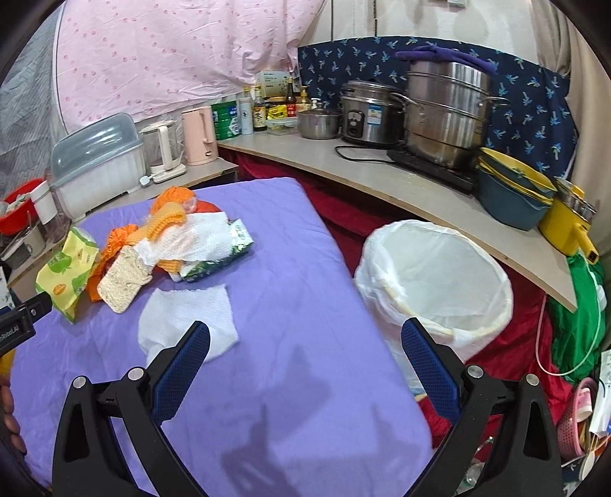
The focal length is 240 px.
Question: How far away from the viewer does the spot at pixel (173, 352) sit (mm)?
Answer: 77

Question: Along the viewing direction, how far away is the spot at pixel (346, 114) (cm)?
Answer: 76.5

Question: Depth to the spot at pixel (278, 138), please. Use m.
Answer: 0.909

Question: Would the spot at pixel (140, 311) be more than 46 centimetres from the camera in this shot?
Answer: no

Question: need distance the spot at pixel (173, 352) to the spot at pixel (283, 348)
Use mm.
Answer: 188

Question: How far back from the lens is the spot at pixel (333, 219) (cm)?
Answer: 68.1

